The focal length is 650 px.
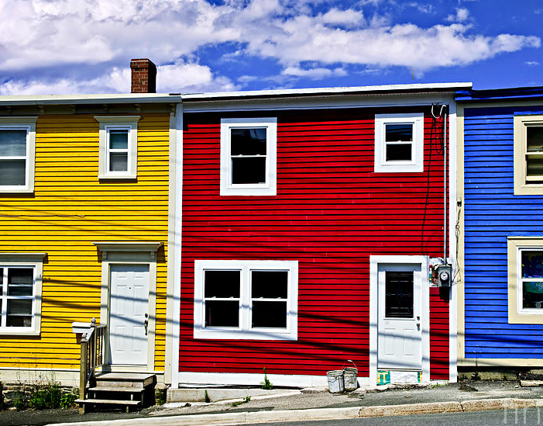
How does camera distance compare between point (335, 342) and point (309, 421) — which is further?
point (335, 342)

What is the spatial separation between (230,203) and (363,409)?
5536 mm

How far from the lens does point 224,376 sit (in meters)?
14.5

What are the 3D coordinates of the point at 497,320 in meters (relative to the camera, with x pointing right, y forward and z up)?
(4.67, 13.28, -2.22)

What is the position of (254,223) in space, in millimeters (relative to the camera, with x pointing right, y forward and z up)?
(-381, 14601, -225)

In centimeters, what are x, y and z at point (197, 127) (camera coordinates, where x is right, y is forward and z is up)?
(-171, 1496, 196)

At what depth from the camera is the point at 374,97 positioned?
14.0 m

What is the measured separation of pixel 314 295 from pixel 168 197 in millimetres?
4015

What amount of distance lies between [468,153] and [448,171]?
558mm

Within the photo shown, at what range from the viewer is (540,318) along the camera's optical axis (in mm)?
13106

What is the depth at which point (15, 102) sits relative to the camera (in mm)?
15303

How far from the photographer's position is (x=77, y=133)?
50.4ft

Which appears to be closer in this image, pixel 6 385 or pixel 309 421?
pixel 309 421

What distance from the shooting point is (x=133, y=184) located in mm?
15074

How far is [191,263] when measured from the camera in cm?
1483

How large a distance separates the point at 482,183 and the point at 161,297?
296 inches

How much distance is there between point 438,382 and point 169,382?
5898mm

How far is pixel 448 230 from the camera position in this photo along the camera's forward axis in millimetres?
13595

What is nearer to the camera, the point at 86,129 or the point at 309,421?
the point at 309,421

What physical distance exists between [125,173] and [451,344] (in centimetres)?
819

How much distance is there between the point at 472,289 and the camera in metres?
13.4
